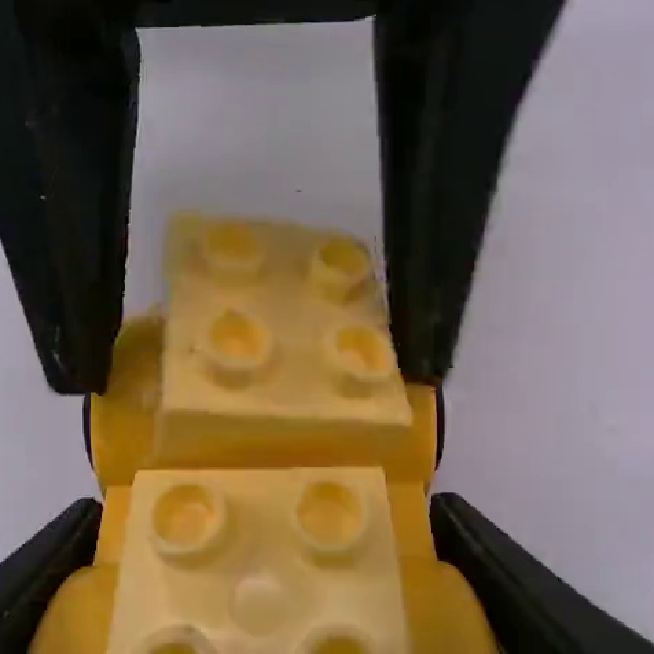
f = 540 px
fingers to the yellow assembly located at (258, 592) how far
Answer in m. Reply in plain English.
0.034 m, roughly.
